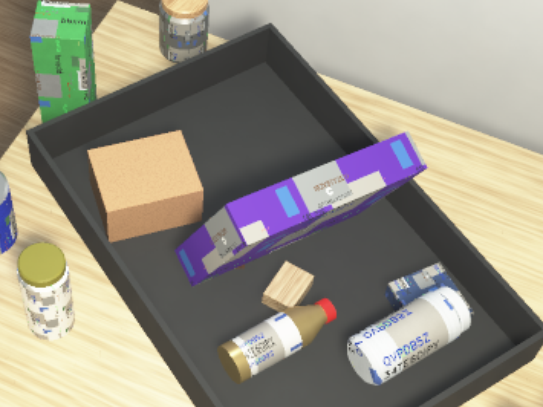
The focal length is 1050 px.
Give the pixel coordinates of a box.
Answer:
(299,207)

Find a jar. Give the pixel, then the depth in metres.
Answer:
(184, 20), 1.515 metres

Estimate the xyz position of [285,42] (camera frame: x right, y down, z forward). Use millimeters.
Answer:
(20, -233, 1532)

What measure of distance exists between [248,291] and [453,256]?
272 mm

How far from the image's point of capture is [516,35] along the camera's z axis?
1.82 metres

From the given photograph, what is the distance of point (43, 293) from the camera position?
1.20m

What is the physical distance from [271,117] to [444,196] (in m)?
0.27

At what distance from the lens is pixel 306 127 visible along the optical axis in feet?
5.04

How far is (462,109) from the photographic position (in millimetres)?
1994

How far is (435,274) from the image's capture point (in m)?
1.37

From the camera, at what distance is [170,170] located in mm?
1379

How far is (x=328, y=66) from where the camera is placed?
204.9cm

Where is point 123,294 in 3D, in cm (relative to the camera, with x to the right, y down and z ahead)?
(-18.9, 11.6, 133.1)

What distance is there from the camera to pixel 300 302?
53.60 inches
